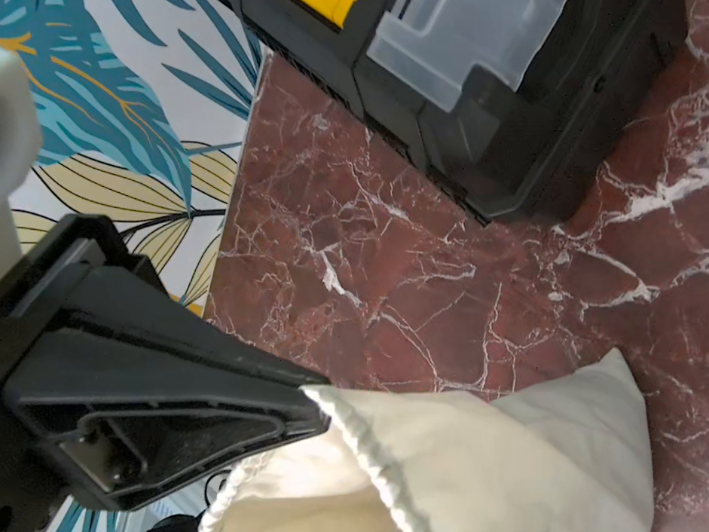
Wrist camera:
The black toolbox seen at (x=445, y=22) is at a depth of 0.299 m.
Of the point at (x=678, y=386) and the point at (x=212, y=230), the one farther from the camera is the point at (x=212, y=230).
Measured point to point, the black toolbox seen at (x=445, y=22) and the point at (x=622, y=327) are 0.249 m apart.
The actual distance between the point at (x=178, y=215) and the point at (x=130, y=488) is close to 0.651 m.
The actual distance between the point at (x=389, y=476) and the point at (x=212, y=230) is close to 0.738 m.
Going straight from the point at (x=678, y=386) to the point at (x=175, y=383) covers 0.345 m.
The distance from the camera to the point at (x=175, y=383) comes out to 0.160 m.
